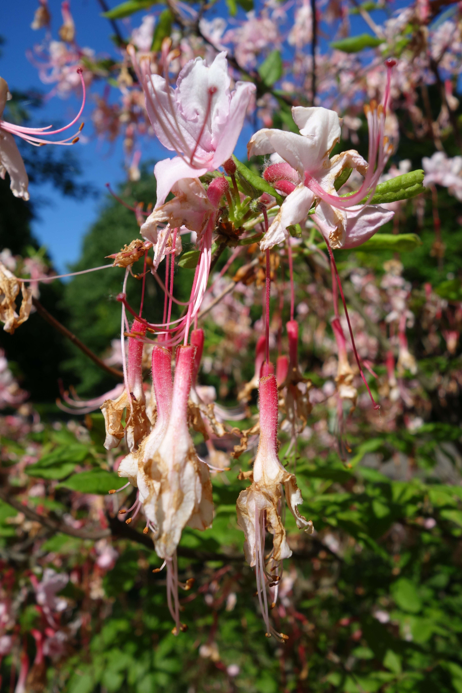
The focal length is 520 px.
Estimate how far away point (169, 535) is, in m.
0.102
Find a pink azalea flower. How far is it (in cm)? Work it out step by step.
Location: (323, 174)
Opposite edges: (312, 107), (337, 247)
Span in the image = √((337 − 312)² + (247 − 107)²) = 142 px
Real span ≈ 3.3 cm
Depth = focal length × real span ÷ span in the image = 520 × 3.3 ÷ 142 = 12.1 cm
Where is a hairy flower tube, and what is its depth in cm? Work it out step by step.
Location: (178, 481)
Opposite edges: (174, 631), (182, 348)
Span in the image = √((182 − 174)² + (631 − 348)²) = 283 px
Real span ≈ 5.8 cm
Depth = focal length × real span ÷ span in the image = 520 × 5.8 ÷ 283 = 10.7 cm
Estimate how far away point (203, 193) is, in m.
0.121
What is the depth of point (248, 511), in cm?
12.1
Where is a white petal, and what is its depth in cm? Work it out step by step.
Location: (231, 123)
Opposite edges: (215, 166), (248, 82)
Span in the image = √((248 − 215)² + (166 − 82)²) = 90 px
Real span ≈ 2.0 cm
Depth = focal length × real span ÷ span in the image = 520 × 2.0 ÷ 90 = 11.6 cm
